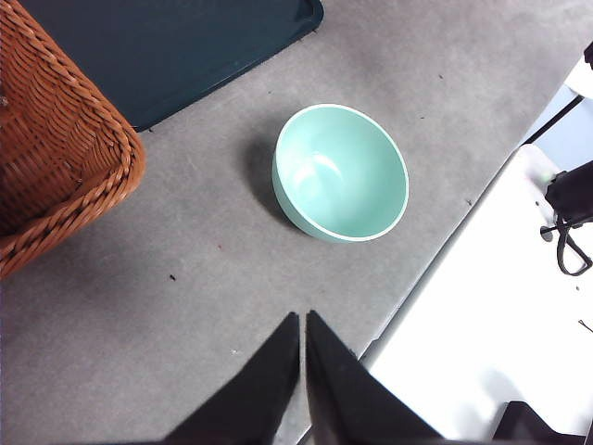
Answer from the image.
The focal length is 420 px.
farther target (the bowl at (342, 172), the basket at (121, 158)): The bowl.
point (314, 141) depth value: 384 millimeters.
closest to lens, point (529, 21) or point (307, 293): Point (307, 293).
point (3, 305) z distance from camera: 268 millimeters.
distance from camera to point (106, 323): 288 millimeters.
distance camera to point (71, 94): 269 millimeters.
